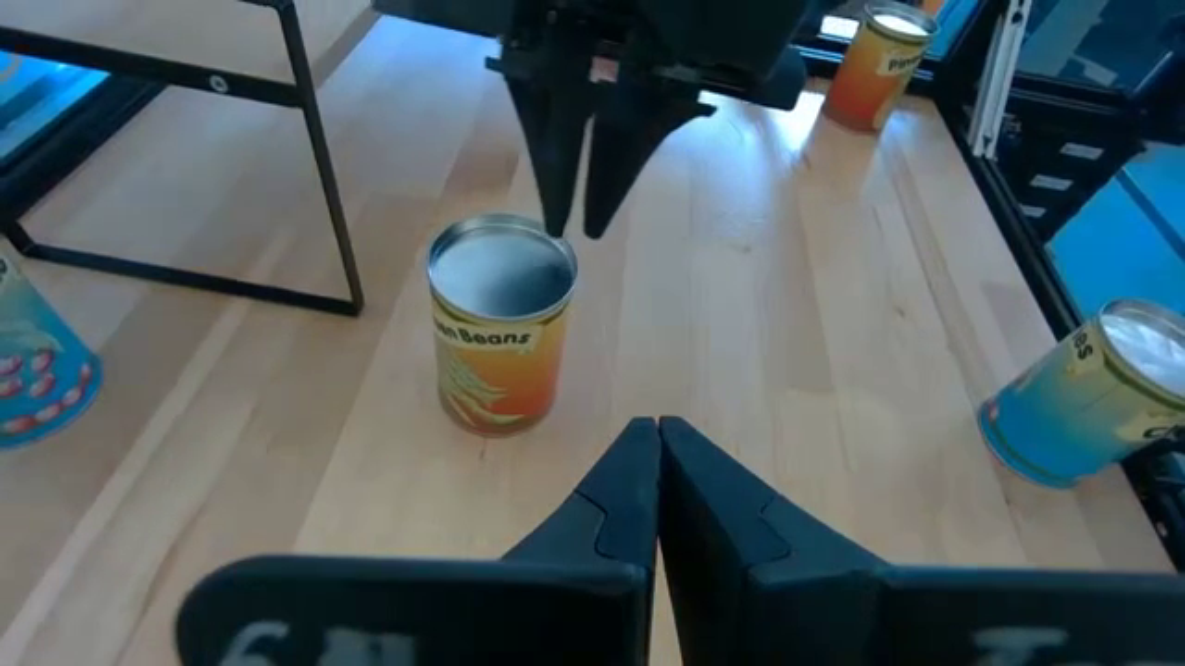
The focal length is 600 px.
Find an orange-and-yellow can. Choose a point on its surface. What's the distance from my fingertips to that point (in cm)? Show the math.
Where the fingertips would meet: pixel (653, 444), depth: about 11.0 cm
Orange-and-yellow can: pixel (500, 343), depth: about 26.8 cm
Ahead = object depth - fingertip depth = 26.8 - 11.0 = 15.8 cm
Right of the fingertips: about -5.3 cm
Down from the fingertips: about -1.8 cm
Straight-line distance = sqrt(ahead^2 + right^2 + down^2) = sqrt(15.8^2 + (-5.3)^2 + (-1.8)^2) = 16.8 cm
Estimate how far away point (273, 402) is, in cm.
32.0
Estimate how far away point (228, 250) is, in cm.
38.1
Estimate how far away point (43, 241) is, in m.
0.36
